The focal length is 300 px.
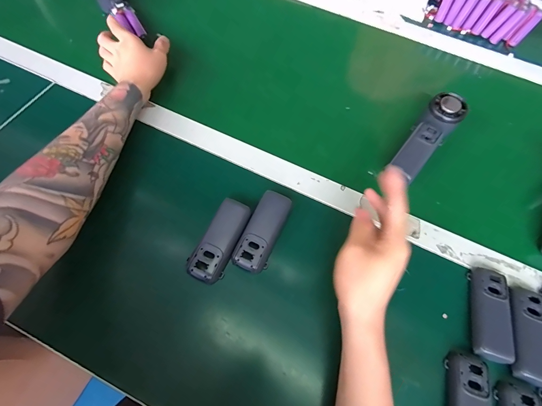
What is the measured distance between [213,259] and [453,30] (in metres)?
0.682

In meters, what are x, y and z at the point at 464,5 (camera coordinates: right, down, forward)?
(0.382, -0.390, 0.597)

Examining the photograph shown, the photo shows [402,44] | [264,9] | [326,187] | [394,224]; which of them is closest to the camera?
[394,224]

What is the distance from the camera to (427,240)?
406 mm

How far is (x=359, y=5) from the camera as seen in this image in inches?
25.43

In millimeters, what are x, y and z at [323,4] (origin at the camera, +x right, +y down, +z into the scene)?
(115, -432, 656)

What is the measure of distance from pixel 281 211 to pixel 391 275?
6.15 inches

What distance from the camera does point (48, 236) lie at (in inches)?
11.68

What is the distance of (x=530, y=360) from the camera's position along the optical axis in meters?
0.329

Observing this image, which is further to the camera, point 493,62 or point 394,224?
point 493,62

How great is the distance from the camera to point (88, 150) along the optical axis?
351 mm

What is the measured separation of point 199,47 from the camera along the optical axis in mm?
781

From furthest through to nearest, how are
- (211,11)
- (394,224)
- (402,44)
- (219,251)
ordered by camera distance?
1. (402,44)
2. (211,11)
3. (219,251)
4. (394,224)

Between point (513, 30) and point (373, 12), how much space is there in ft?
0.885

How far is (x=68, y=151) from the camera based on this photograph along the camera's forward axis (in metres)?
0.334

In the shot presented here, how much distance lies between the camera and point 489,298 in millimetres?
359

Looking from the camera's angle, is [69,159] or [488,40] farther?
[488,40]

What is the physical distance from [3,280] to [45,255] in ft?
0.156

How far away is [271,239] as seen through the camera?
15.04 inches

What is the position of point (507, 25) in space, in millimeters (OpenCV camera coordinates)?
(461, -346, 590)

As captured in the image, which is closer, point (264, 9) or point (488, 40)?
point (488, 40)

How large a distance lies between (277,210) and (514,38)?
2.035 feet

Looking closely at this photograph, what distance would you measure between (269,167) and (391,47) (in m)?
0.730
